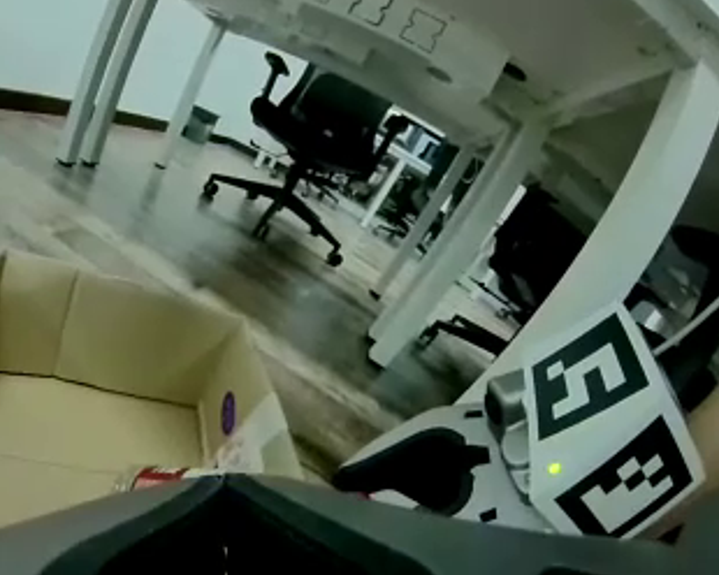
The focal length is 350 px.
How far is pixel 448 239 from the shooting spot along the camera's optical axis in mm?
956

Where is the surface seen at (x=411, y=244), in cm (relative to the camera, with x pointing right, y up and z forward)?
(21.2, 17.2, 149.4)

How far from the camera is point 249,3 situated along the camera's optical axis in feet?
2.725

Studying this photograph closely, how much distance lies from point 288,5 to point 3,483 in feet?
3.247

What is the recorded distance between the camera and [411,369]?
1.104 m

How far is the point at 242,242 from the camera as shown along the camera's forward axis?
1138mm

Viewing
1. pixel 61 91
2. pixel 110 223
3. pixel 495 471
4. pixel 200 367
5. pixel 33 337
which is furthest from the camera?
pixel 61 91

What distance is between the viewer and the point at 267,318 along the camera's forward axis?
2.619 feet

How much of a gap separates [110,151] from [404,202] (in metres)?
2.802

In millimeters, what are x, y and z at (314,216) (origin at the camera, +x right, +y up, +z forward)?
(-186, 309, 1536)

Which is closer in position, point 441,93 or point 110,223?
point 110,223

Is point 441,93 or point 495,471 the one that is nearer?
point 495,471

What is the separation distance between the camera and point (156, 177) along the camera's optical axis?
1.225 meters

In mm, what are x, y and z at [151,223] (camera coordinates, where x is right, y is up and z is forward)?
(-553, 188, 841)

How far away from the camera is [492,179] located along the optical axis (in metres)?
0.875

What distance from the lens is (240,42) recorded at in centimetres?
265.9

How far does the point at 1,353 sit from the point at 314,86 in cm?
169.9

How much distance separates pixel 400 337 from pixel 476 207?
0.368 m

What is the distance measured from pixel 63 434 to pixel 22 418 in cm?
4.8

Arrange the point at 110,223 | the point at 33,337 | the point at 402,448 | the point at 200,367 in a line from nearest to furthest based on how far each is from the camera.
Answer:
the point at 402,448 → the point at 33,337 → the point at 200,367 → the point at 110,223

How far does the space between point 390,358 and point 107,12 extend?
1.273 meters

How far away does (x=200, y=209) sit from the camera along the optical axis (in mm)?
1184

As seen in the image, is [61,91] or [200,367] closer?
[200,367]
